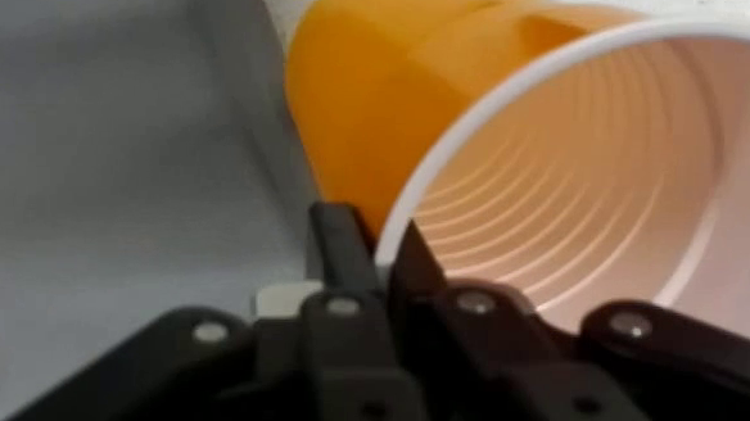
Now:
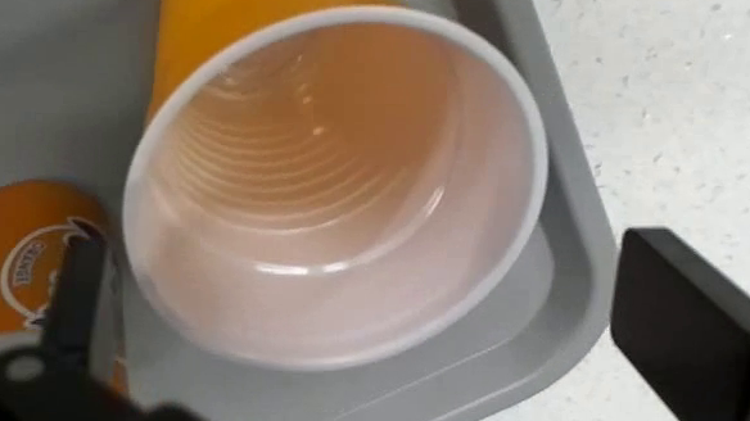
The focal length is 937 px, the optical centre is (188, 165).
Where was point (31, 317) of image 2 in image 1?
out of view
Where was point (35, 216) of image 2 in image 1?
out of view
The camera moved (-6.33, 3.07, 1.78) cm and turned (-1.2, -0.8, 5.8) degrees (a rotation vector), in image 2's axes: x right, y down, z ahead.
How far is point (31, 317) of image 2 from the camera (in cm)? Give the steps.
In image 1: out of view, so can't triangulate
Estimated depth ≈ 25.9 cm
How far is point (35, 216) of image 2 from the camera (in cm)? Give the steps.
In image 1: out of view, so can't triangulate
Estimated depth ≈ 30.5 cm
